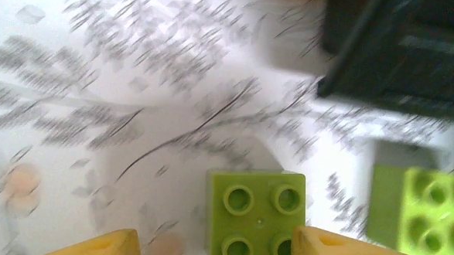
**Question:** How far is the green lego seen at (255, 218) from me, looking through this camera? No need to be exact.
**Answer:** 4 inches

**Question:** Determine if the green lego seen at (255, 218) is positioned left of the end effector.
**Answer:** no

